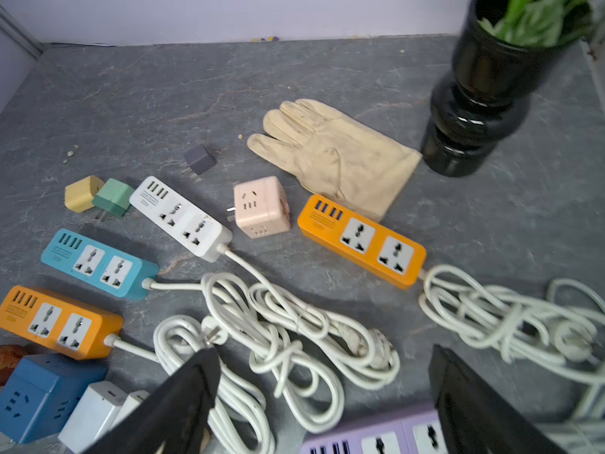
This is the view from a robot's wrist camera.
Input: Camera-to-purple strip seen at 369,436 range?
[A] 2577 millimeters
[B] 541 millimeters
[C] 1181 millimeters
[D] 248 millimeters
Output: D
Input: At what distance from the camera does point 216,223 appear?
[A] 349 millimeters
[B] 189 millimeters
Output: A
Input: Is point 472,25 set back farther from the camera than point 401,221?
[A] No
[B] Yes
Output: A
